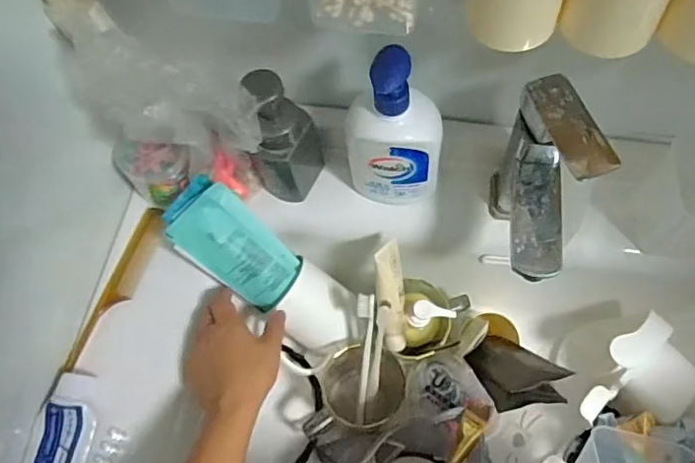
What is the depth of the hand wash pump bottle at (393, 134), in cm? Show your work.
Edge pixels: (393, 44), (393, 204)
Physical span ≈ 14.5 cm
Span in pixels = 204 − 44 = 160 px
Focal length ≈ 550 px
Depth = focal length × physical span / span in pixels = 550 × 14.5 / 160 = 49.8 cm
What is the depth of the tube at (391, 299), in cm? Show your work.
Edge pixels: (388, 239), (395, 352)
Physical span ≈ 11.4 cm
Span in pixels = √((395 − 388)² + (352 − 239)²) = 113 px
Depth = focal length × physical span / span in pixels = 550 × 11.4 / 113 = 55.5 cm
